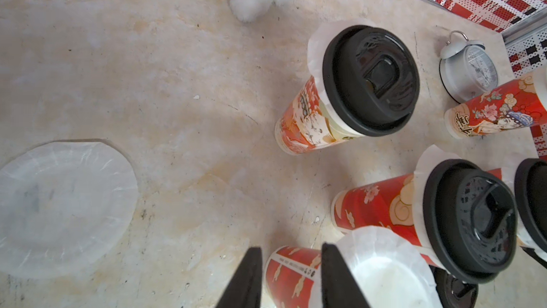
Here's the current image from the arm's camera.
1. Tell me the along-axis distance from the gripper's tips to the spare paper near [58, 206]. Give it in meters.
About 0.111 m.
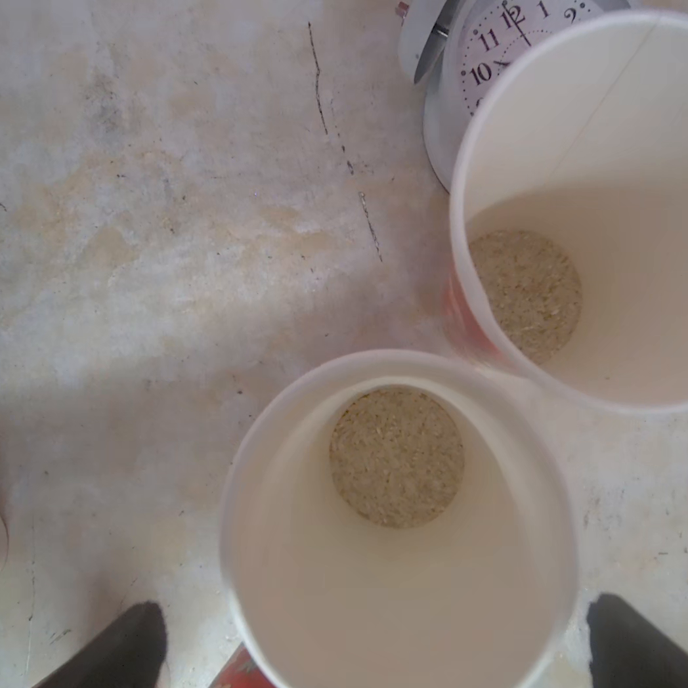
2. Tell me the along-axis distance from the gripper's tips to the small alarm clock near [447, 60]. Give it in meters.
About 0.209 m.
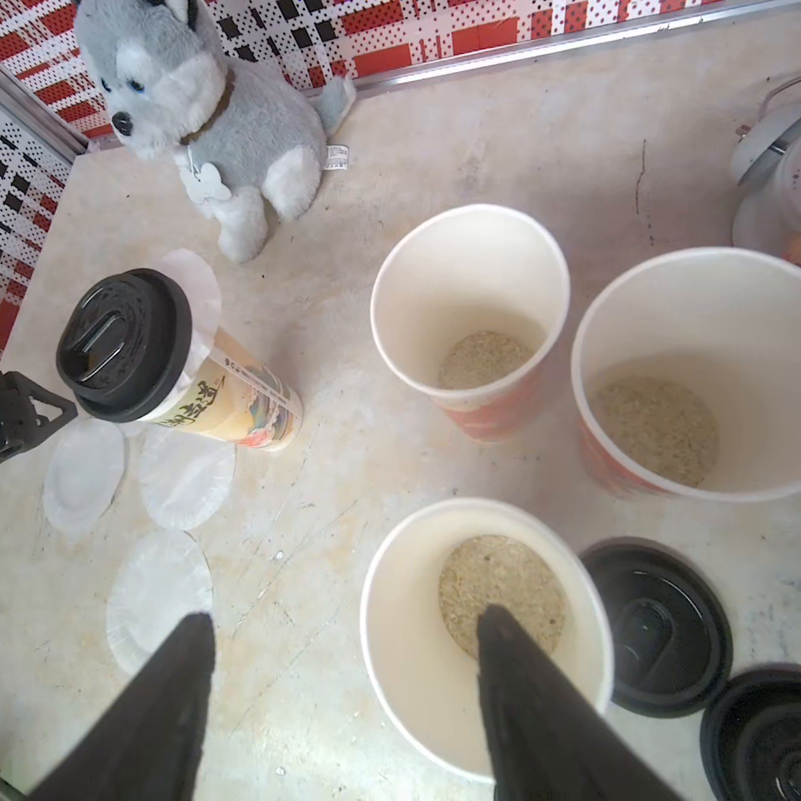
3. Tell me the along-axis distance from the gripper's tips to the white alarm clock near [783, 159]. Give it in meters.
About 0.250 m.
